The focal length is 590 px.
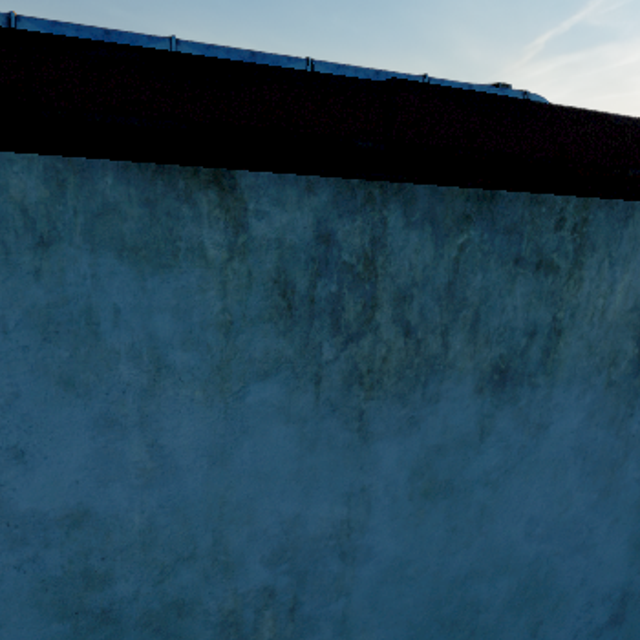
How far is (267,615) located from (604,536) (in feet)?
5.22

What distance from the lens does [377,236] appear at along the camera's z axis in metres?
1.87

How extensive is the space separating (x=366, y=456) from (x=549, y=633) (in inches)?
58.8

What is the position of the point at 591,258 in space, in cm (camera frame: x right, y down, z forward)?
(101, -22, 215)

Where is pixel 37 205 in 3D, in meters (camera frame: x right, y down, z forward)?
(-0.72, -0.29, 1.57)

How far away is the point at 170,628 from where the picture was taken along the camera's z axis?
2.00m

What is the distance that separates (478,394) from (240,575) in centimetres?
109

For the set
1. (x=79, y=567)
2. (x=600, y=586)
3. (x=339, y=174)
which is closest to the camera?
(x=339, y=174)

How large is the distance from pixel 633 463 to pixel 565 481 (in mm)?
369

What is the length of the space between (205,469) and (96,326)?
573mm

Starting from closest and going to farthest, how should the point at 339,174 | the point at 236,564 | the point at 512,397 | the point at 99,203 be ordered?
the point at 99,203 → the point at 339,174 → the point at 236,564 → the point at 512,397

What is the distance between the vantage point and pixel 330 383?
6.40ft

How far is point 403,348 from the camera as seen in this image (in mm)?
2005

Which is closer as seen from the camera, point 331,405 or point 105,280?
point 105,280

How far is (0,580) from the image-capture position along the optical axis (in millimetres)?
1779

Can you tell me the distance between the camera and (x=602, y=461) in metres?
2.45

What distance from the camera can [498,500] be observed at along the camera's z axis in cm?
232

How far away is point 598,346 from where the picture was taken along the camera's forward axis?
228cm

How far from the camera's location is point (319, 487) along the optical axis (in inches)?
80.4

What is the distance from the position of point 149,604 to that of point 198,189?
138 centimetres

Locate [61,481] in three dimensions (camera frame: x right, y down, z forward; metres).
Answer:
(-0.78, 0.49, 1.76)

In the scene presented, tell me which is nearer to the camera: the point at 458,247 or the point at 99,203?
the point at 99,203

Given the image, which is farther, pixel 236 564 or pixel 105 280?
pixel 236 564
